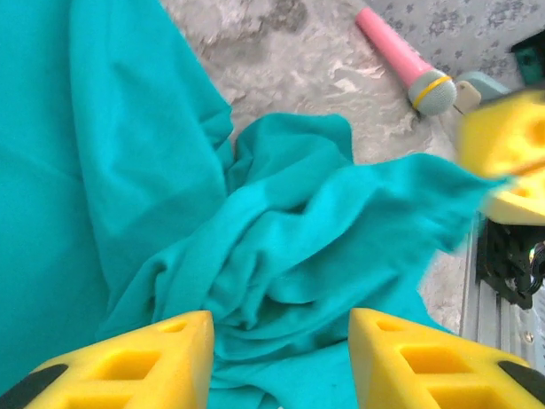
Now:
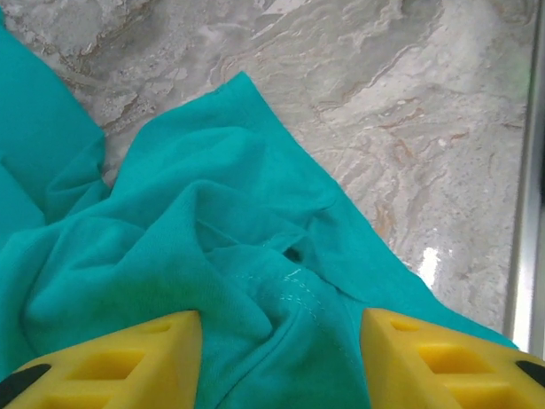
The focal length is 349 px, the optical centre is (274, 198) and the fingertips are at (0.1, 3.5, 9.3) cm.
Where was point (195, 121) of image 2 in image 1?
[305, 129]
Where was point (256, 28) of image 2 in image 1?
[328, 91]
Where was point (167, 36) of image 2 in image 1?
[268, 64]
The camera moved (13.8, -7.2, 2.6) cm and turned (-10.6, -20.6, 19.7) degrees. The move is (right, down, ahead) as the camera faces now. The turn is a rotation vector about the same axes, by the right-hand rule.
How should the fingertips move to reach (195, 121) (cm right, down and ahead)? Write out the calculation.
In image 1: (305, 129)
Lens distortion: small
With the camera's turn undone = (305, 129) rotated by (10.6, 20.6, -19.7) degrees = (403, 18)
Disparity in x = 403 - 195 = 208 px
Pixels from centre = 403 - 274 = 129 px
Depth = (focal length × move right - pixels from centre × move ahead) / disparity = (349 × 13.8 - 129 × 2.6) / 208 = (4816.2 - 335.4) / 208 = 4480.8 / 208 = 21.5 cm
Right of the camera = (x - centre x) × depth / focal length = (195 - 274) × 21.5 / 349 = -4.9 cm
Down from the camera = (y - centre y) × depth / focal length = (121 - 198) × 21.5 / 349 = -4.7 cm
From the fingertips = (right, down, depth) - fingertips = (-4.9, -4.7, 21.5) - (0.1, 3.5, 9.3) = (-5.0, -8.2, 12.2) cm
If I closed now, would that point be between the fingertips? no
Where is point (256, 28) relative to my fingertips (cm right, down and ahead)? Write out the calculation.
In image 1: (328, 91)
Lens distortion: small
With the camera's turn undone = (328, 91) rotated by (10.6, 20.6, -19.7) degrees = (416, -41)
Disparity in x = 416 - 256 = 160 px
Pixels from centre = 416 - 274 = 142 px
Depth = (focal length × move right - pixels from centre × move ahead) / disparity = (349 × 13.8 - 142 × 2.6) / 160 = (4816.2 - 369.2) / 160 = 4447 / 160 = 27.8 cm
Right of the camera = (x - centre x) × depth / focal length = (256 - 274) × 27.8 / 349 = -1.4 cm
Down from the camera = (y - centre y) × depth / focal length = (28 - 198) × 27.8 / 349 = -13.5 cm
From the fingertips = (right, down, depth) - fingertips = (-1.4, -13.5, 27.8) - (0.1, 3.5, 9.3) = (-1.5, -17.0, 18.5) cm
If I closed now, would that point be between the fingertips? no
